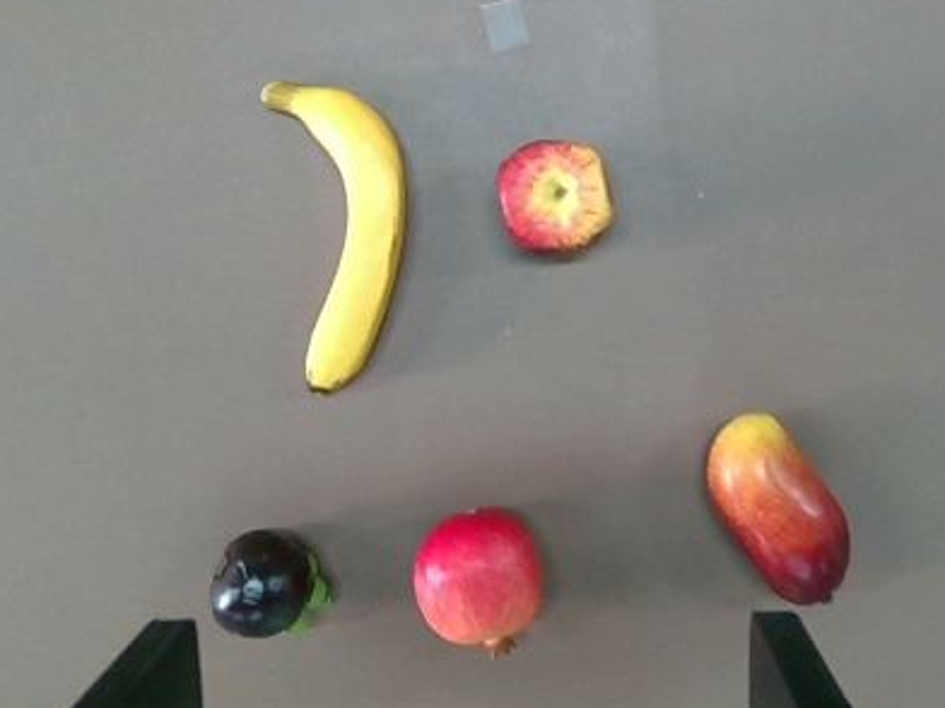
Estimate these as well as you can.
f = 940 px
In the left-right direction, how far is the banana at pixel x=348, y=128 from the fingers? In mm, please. 104 millimetres to the left.
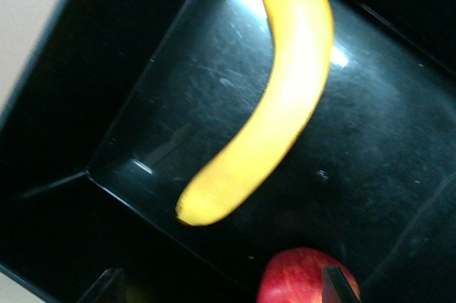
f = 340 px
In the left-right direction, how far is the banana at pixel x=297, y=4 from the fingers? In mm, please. 39 millimetres to the right.
